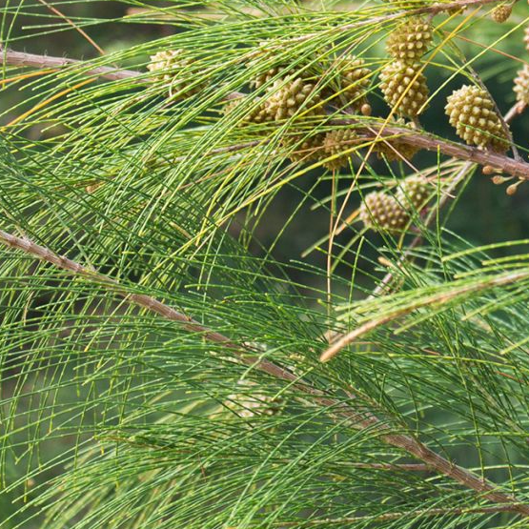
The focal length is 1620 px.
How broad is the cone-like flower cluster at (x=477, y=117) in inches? 0.4 in
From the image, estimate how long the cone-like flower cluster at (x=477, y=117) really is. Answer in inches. 0.7 in
